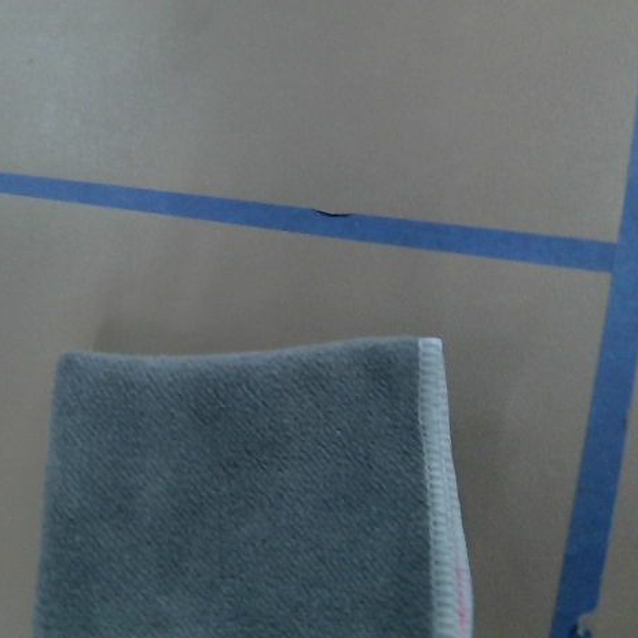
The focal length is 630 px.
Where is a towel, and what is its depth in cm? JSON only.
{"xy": [249, 505], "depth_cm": 19.5}
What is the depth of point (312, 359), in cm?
20.0
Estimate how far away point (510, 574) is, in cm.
17.9
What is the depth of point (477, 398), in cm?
19.7
